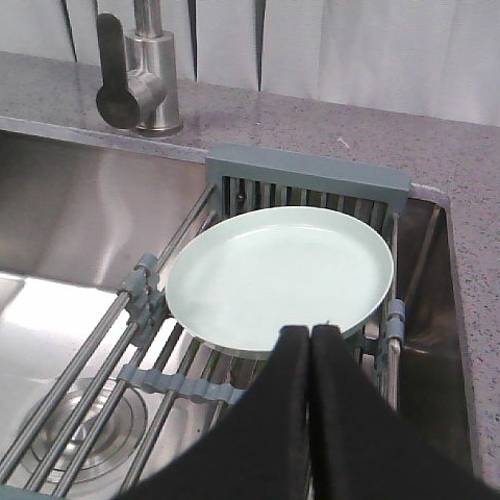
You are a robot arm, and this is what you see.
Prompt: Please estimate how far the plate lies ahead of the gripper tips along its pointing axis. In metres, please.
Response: 0.302 meters

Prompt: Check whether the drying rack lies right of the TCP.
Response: No

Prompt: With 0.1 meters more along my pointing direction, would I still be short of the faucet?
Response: Yes

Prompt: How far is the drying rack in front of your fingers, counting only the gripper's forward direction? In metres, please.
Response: 0.377 meters

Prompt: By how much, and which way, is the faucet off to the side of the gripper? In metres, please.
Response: Left: 0.148 meters

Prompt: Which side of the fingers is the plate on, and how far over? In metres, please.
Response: Left: 0.035 meters

